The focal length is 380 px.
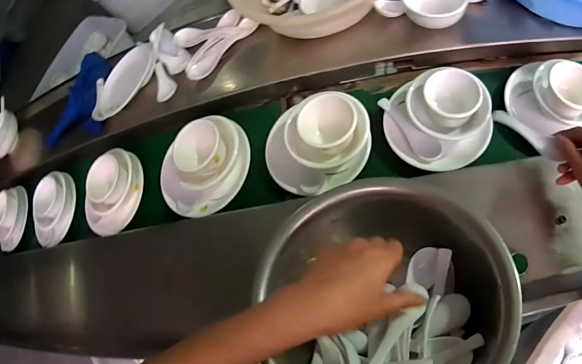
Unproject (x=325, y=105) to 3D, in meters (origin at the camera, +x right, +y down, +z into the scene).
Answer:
(0.046, -0.105, 0.517)

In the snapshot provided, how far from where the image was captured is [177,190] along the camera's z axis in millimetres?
574

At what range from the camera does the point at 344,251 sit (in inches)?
12.44

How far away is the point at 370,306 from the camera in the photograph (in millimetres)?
286

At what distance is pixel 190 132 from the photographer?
1.813ft

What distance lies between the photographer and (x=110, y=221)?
1.984ft

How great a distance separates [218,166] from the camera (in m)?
0.549

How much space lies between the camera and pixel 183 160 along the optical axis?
0.544 meters

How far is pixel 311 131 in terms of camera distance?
20.04 inches

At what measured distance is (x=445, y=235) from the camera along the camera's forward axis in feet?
1.228
